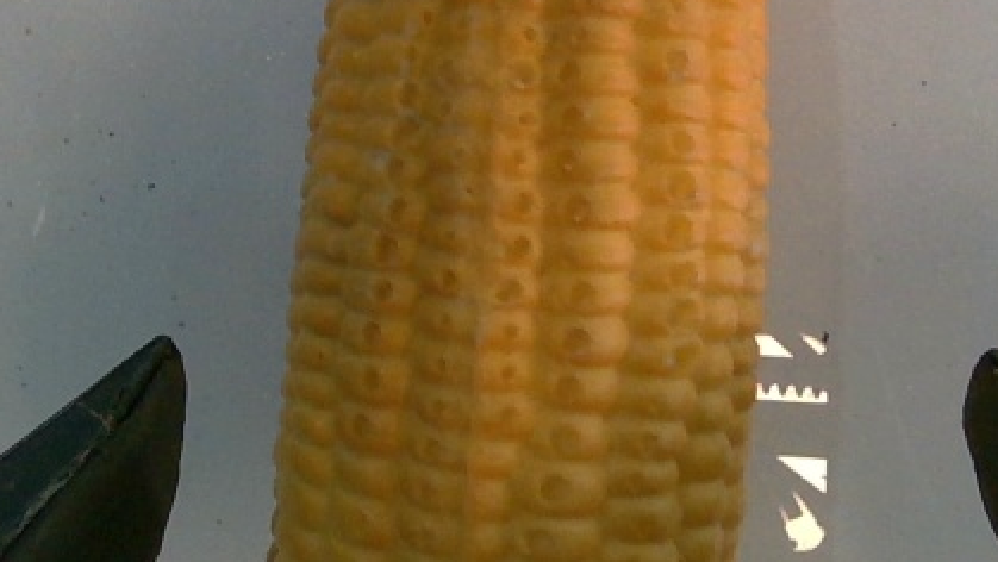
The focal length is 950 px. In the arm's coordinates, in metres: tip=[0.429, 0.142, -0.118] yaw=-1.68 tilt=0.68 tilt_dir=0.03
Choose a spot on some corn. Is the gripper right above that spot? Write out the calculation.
Corn: pixel (525, 298)
Going straight down, the gripper lands at: (570, 378)
Gap right in the image ≈ -0.003 m
Gap up in the image ≈ 0.008 m
Image right, in the arm's axes = (cos(yaw), sin(yaw)) = (cos(-1.68), sin(-1.68)) = (-0.109, -0.994)
Image up, in the arm's axes = (-sin(yaw), cos(yaw)) = (0.994, -0.109)
Move = gap right × image right + gap up × image up = -0.003 × (-0.109, -0.994) + 0.008 × (0.994, -0.109) = (0.008, 0.002) m
Goal = tip + move = (0.429, 0.142) + (0.008, 0.002) = (0.437, 0.144) m
Length of the move = √(0.008² + 0.002²) = 0.008 m
Lined up (within 0.02 m)? 0.008 < 0.02, so yes
